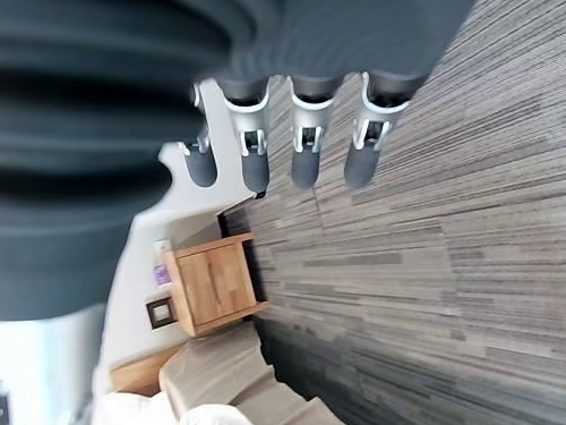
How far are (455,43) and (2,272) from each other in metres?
0.79

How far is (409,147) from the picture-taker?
0.82 metres

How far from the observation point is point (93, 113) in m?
0.06

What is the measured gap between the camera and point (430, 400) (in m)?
0.90

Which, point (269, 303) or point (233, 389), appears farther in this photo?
point (269, 303)

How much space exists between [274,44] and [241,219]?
1.49 m

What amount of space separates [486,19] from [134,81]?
745 mm

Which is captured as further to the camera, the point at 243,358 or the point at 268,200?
the point at 268,200

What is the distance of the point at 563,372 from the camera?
64.8 centimetres

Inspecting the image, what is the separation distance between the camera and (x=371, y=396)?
1.08 m

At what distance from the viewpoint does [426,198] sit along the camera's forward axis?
31.85 inches

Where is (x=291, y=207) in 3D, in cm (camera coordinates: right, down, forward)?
(2.8, -1.4, 123.8)

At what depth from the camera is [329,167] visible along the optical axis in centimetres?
103.7

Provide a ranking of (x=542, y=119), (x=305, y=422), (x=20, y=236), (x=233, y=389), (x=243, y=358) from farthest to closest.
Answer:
(x=243, y=358) > (x=233, y=389) > (x=305, y=422) > (x=542, y=119) > (x=20, y=236)

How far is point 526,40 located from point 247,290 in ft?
3.89

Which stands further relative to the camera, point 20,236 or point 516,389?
point 516,389

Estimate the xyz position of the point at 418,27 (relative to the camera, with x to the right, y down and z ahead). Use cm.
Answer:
(3.2, -4.4, 9.5)

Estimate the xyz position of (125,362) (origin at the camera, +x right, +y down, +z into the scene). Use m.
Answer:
(-0.692, 0.655, 1.466)

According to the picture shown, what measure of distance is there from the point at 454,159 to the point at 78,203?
772mm

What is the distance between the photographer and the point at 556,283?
637mm

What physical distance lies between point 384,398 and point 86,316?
44.49 inches

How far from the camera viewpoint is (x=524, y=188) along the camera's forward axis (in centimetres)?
65.0

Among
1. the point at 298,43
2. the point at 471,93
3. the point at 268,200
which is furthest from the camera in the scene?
the point at 268,200
